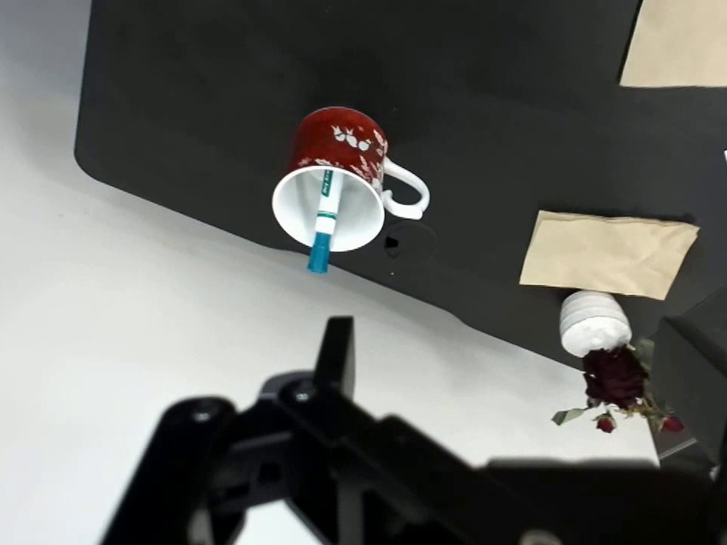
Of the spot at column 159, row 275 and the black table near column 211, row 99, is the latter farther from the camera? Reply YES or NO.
NO
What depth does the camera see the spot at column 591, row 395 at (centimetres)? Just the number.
65.0
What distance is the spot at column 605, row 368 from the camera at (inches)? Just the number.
24.7
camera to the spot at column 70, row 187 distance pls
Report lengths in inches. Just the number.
26.9
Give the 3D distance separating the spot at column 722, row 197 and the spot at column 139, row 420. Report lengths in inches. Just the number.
25.1
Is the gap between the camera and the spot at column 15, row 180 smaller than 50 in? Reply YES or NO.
YES
